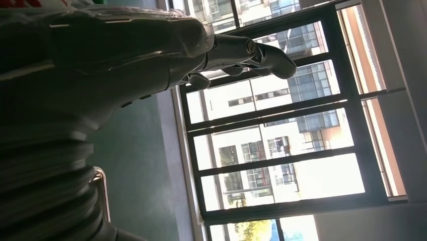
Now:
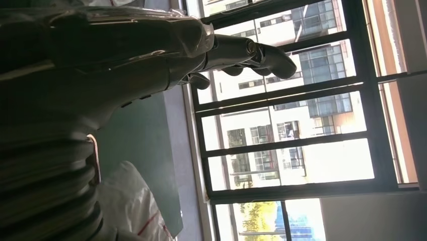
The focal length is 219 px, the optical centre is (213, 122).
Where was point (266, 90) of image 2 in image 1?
[255, 107]
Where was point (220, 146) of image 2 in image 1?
[213, 165]
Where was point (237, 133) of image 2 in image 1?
[228, 150]
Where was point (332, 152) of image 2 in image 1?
[323, 168]
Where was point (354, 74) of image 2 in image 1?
[339, 91]
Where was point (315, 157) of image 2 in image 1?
[307, 173]
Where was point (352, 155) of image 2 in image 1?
[342, 170]
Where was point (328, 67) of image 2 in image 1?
[314, 83]
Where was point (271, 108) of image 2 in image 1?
[261, 125]
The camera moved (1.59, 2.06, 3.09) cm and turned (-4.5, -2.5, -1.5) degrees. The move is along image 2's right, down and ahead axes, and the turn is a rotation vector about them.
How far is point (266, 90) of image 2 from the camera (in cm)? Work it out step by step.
Same point in image 1: (255, 107)
Lens distortion: small
Corrected for the turn = (255, 107) rotated by (4.5, 2.5, 1.5) degrees = (266, 91)
Shift in y = 91 − 90 = 1 px, too small to triangulate
Estimated depth ≈ 295.9 cm
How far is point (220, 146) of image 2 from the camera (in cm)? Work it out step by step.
Same point in image 1: (213, 165)
Lens distortion: small
Corrected for the turn = (213, 165) rotated by (4.5, 2.5, 1.5) degrees = (222, 148)
Shift in x = 222 − 220 = 2 px, too small to triangulate
Estimated depth ≈ 321.5 cm
